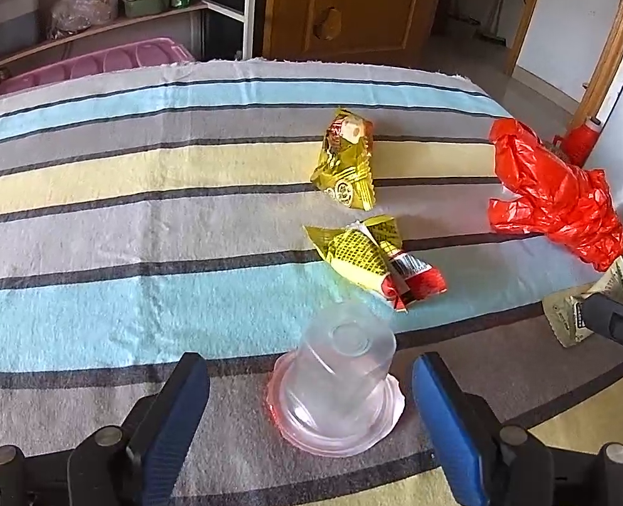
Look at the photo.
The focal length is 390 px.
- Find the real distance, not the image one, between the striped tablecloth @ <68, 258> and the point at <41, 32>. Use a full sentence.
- Measured in 3D, the distance from the striped tablecloth @ <68, 258> to the point at <41, 32> is 1076 mm.
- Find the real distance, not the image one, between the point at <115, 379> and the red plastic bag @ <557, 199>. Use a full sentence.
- Measured in 3D, the distance from the point at <115, 379> to the red plastic bag @ <557, 199> is 223 mm.
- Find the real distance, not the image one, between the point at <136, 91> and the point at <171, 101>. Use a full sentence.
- Measured in 3D, the distance from the point at <136, 91> to the point at <171, 101> is 43 mm.
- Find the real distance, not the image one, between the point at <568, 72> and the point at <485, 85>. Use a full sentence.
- Measured in 3D, the distance from the point at <568, 72> to the point at <485, 85> is 639 mm.
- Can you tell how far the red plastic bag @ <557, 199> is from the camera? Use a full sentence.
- The red plastic bag @ <557, 199> lies at roughly 172 mm from the camera.
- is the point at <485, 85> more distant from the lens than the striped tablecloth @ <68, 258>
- Yep.
